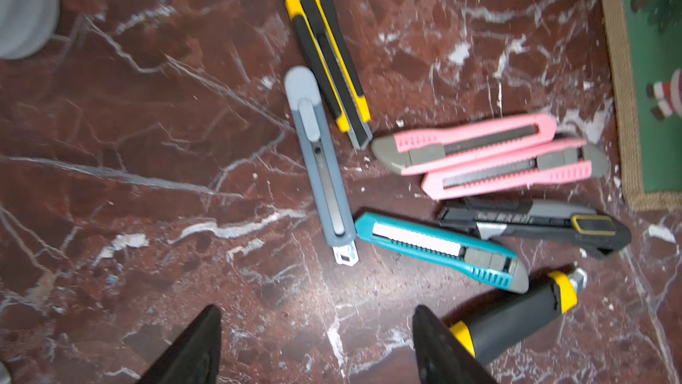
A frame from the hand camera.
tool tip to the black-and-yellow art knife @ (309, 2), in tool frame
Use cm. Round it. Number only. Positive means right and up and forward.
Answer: (-1, 11, 19)
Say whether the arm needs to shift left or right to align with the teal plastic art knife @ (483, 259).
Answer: right
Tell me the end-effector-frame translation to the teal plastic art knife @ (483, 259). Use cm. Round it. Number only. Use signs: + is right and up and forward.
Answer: (14, -8, 11)
